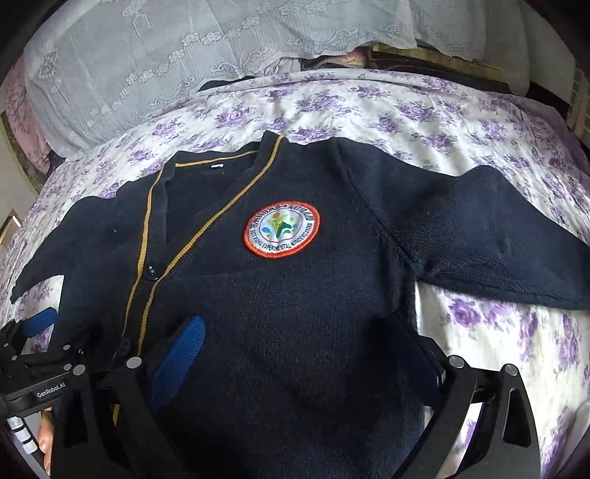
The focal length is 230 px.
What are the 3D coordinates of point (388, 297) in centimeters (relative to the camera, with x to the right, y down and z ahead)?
(4.7, 2.4, 10.8)

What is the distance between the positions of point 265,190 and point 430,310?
0.469 feet

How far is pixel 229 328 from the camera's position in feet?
0.35

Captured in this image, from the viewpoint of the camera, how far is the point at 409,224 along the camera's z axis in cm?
13.2

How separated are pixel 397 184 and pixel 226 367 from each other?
0.542 ft

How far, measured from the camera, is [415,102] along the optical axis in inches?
10.81

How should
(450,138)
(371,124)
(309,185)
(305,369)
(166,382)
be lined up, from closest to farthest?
1. (166,382)
2. (305,369)
3. (309,185)
4. (450,138)
5. (371,124)

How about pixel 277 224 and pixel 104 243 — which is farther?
pixel 104 243

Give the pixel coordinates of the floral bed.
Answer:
(479, 122)

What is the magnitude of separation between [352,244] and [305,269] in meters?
0.03

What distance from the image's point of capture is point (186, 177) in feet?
0.74

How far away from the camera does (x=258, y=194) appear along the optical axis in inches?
6.71

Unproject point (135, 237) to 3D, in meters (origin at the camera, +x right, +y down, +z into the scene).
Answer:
(-0.145, -0.012, 0.168)

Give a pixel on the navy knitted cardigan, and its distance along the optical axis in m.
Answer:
[295, 295], 0.112 m

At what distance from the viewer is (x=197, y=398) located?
8.5 centimetres

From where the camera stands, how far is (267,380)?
0.301 ft

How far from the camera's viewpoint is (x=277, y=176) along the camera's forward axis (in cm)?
18.3

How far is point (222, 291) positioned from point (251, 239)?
0.129 feet

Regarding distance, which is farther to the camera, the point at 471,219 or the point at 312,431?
the point at 471,219
